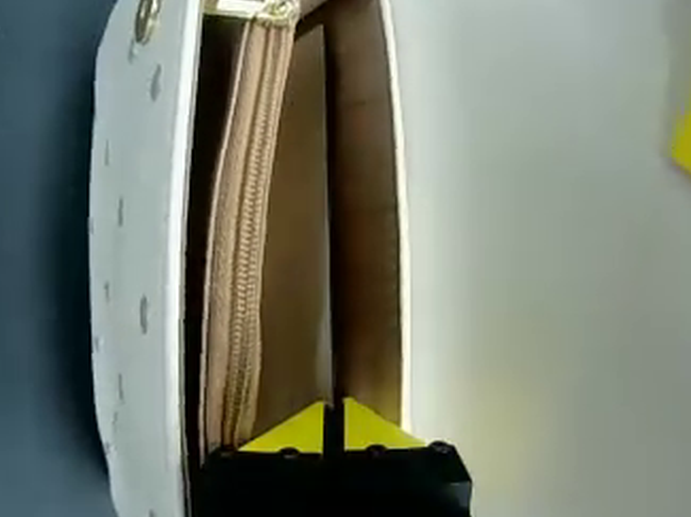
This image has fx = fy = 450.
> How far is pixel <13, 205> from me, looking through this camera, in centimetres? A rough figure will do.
14cm
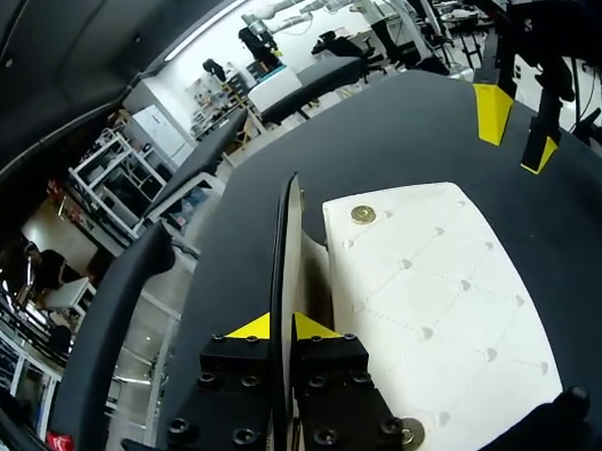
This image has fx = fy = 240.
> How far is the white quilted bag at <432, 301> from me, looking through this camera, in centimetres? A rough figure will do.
11cm
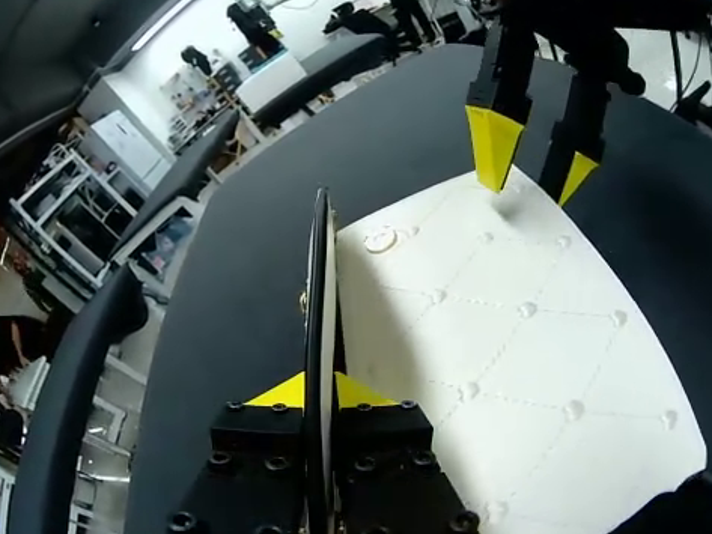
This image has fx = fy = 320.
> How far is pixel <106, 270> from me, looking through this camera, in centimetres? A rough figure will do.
251cm
